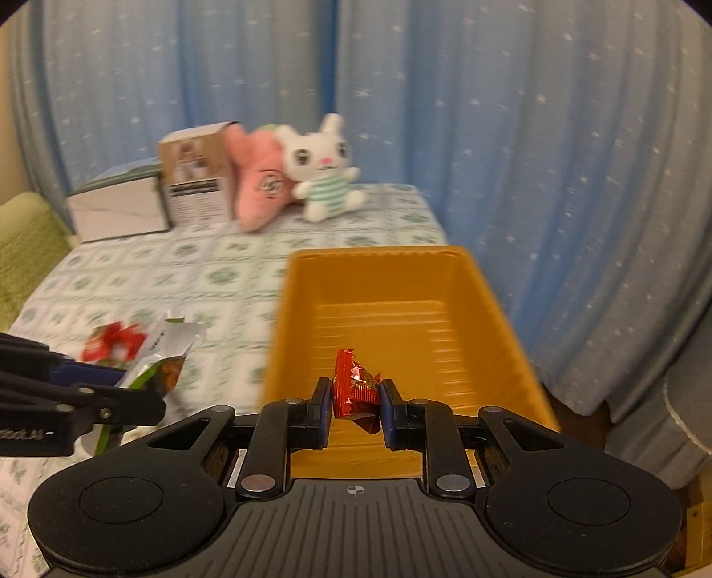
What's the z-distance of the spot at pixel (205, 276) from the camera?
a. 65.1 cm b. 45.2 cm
b
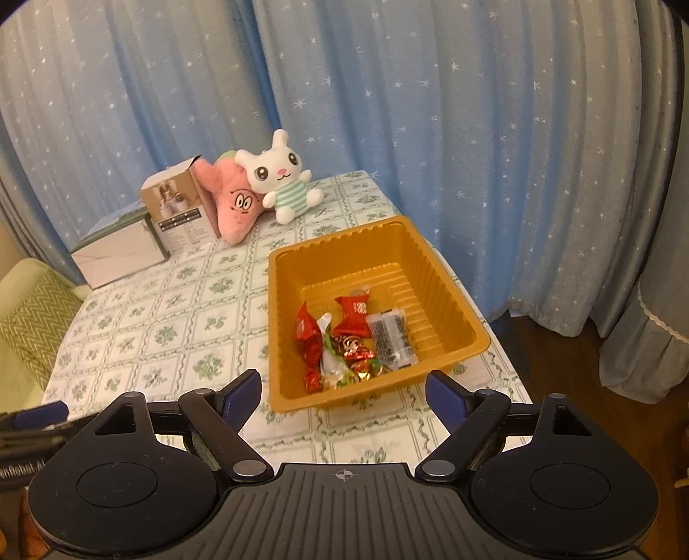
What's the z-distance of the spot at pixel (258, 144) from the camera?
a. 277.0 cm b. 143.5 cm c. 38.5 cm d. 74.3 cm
d
